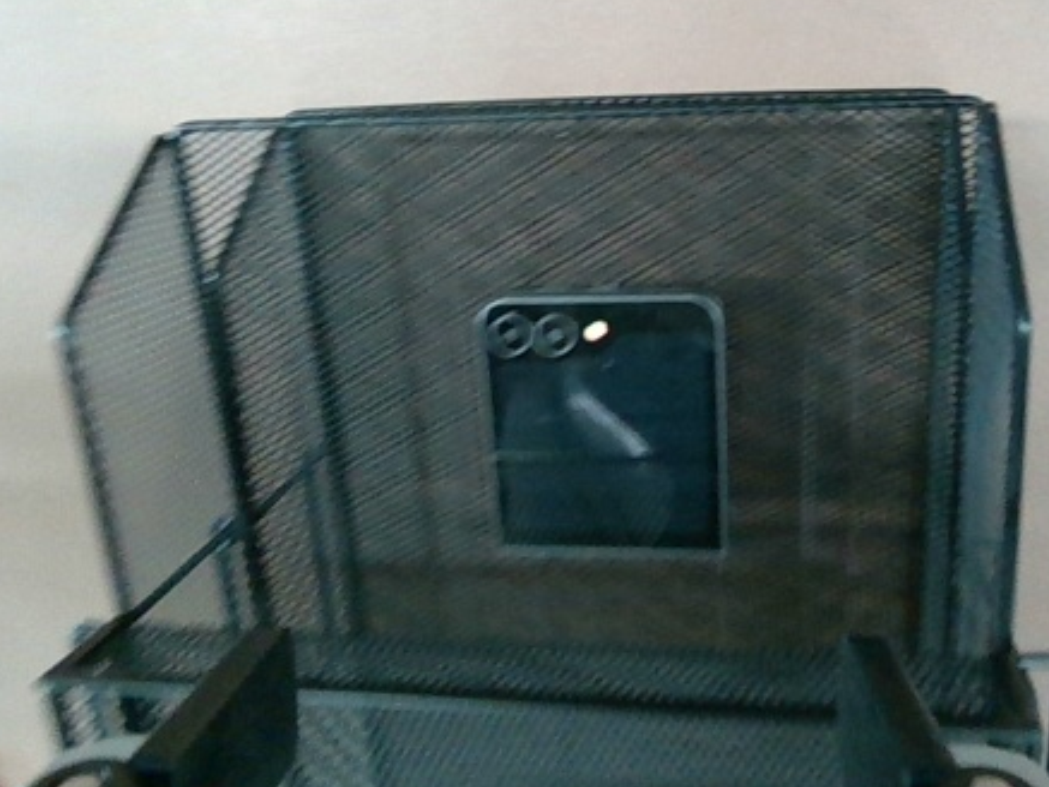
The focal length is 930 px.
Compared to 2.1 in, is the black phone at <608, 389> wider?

Yep

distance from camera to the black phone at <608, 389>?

About 10.7 in

